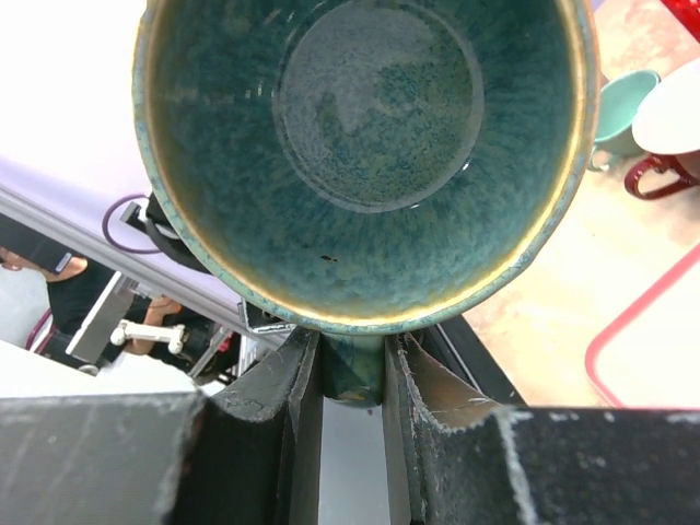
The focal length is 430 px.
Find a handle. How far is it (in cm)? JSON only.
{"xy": [657, 163], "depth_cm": 38.4}
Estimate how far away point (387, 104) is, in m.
0.132
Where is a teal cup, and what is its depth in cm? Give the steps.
Location: (623, 95)
Edge pixels: (611, 168), (634, 71)
Apparent span = √((634 - 611)² + (168 - 71)²) = 100 px
Physical span ≈ 10.7 cm
Depth = focal length × physical span / apparent span = 430 × 10.7 / 100 = 46.0 cm
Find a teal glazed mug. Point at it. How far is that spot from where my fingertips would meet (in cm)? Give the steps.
Where the fingertips would meet: pixel (354, 321), depth ≈ 14.9 cm
Teal glazed mug: pixel (365, 161), depth ≈ 13.5 cm
Ahead = object depth - fingertip depth = 13.5 - 14.9 = -1.4 cm
Right of the fingertips ≈ 0.4 cm
Down from the fingertips ≈ -5.2 cm
Distance = √(ahead² + right² + down²) = √((-1.4)² + 0.4² + (-5.2)²) = 5.4 cm
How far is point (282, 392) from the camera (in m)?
0.079
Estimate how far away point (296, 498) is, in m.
0.071
